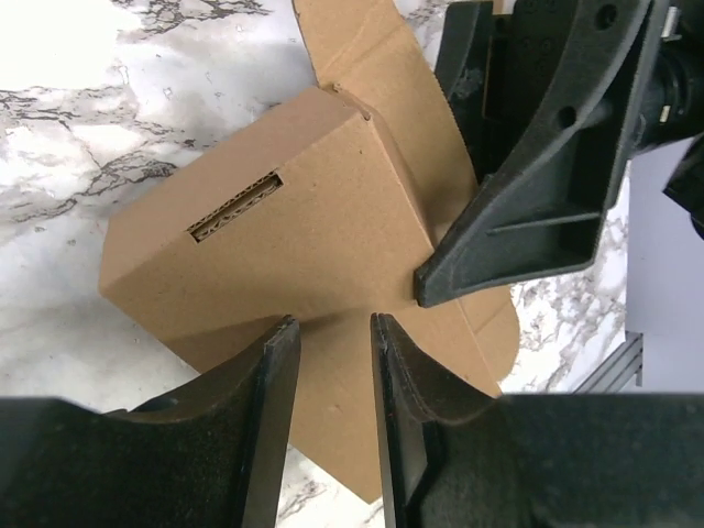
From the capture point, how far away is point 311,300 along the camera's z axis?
0.493 ft

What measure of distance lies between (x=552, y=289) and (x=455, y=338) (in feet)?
1.038

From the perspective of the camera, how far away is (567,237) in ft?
0.597

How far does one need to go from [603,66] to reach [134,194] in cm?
18.0

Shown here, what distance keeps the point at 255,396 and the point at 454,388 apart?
0.037 metres

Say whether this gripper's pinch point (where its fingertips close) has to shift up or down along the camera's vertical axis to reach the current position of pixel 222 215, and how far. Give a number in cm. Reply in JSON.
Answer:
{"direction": "up", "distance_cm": 3.4}

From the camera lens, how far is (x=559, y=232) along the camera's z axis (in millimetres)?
182

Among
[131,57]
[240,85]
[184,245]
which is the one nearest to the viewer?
[184,245]

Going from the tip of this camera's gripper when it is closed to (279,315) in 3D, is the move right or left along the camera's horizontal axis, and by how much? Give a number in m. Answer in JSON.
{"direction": "left", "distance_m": 0.019}

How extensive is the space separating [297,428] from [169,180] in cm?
10.8

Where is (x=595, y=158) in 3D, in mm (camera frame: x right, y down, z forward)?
(92, -42, 164)

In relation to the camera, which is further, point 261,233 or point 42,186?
point 42,186

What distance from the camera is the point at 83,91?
0.161 meters

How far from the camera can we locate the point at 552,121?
0.497ft

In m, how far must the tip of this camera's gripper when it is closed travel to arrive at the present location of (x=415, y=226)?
0.044

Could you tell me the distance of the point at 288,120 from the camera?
0.139 m

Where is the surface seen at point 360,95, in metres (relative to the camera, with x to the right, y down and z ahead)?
(0.002, -0.067, 0.165)

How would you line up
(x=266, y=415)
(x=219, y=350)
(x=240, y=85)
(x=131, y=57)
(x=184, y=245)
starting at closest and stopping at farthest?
1. (x=266, y=415)
2. (x=184, y=245)
3. (x=219, y=350)
4. (x=131, y=57)
5. (x=240, y=85)

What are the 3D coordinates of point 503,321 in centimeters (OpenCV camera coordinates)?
(7.8, 2.8, 22.9)

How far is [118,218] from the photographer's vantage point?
0.150m

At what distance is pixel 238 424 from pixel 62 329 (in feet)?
0.441

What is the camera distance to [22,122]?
150mm

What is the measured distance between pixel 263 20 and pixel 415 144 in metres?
0.100

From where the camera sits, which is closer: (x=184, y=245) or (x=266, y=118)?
(x=184, y=245)

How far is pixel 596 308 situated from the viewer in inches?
21.75

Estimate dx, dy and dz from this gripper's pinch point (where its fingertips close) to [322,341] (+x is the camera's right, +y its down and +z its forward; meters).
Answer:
(-0.005, 0.008, 0.012)
